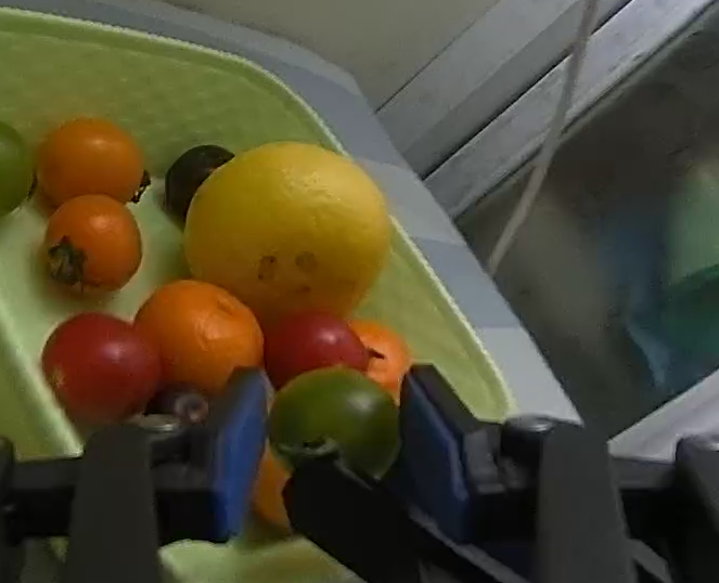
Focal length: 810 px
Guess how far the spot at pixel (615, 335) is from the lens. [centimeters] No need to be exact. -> Around 59 centimeters
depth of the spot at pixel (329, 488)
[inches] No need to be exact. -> Around 6 inches
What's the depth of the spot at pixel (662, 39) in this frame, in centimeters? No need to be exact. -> Around 54 centimeters
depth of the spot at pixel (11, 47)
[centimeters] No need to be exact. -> Around 21 centimeters
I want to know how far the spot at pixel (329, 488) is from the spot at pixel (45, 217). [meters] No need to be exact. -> Around 0.14 meters
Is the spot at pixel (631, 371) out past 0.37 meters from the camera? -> Yes
